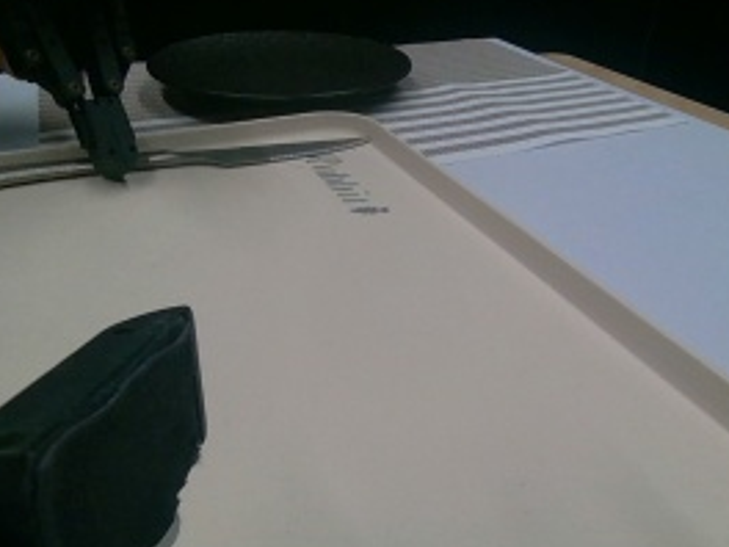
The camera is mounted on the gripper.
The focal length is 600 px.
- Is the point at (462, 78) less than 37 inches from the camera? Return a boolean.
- True
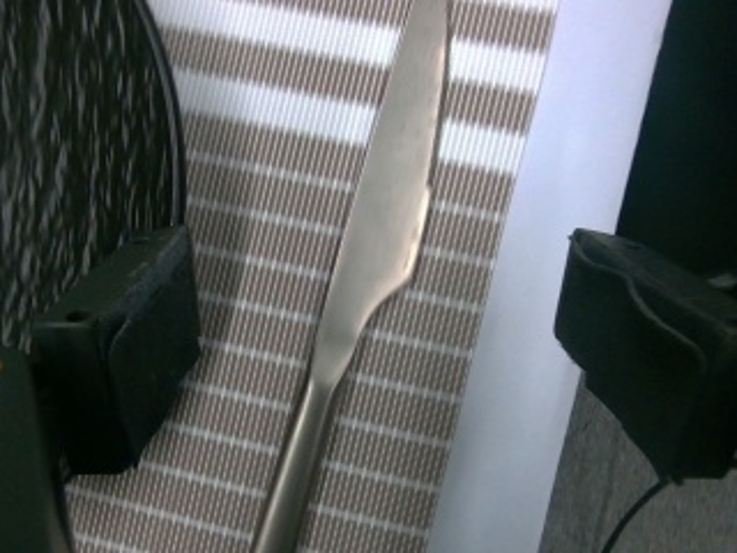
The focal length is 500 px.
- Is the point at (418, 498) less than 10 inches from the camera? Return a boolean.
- True
